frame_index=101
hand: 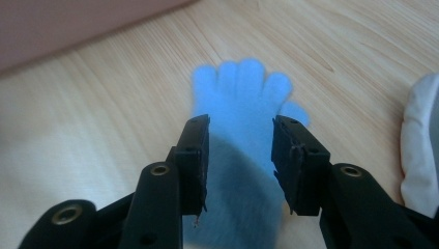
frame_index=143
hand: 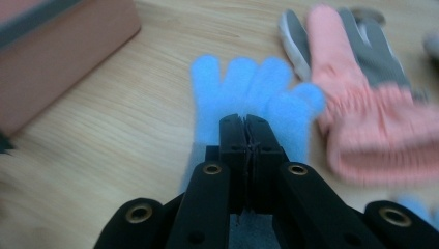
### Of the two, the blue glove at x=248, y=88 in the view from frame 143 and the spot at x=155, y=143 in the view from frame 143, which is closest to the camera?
blue glove at x=248, y=88 in the view from frame 143

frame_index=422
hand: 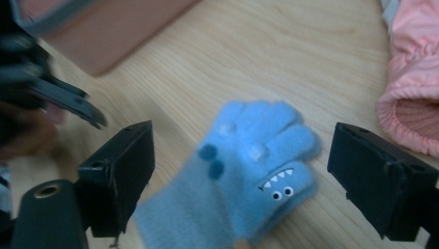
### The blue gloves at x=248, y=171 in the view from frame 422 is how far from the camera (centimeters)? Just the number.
15.4

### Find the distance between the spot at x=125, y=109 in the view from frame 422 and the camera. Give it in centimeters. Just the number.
24.7

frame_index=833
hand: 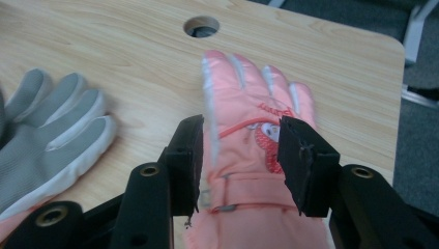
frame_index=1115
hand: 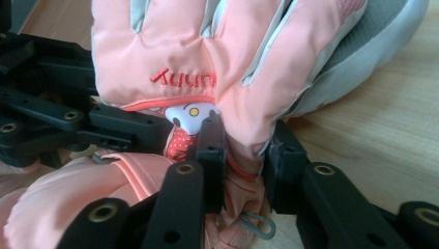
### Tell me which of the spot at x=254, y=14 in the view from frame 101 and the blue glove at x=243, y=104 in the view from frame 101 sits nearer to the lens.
blue glove at x=243, y=104 in the view from frame 101

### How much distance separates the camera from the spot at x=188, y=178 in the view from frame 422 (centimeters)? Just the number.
15.9

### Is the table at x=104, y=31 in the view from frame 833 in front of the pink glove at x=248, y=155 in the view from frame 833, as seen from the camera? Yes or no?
No

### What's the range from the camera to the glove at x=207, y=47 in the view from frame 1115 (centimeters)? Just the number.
8.7

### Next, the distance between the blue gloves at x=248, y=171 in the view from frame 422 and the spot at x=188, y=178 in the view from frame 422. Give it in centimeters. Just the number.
4.3

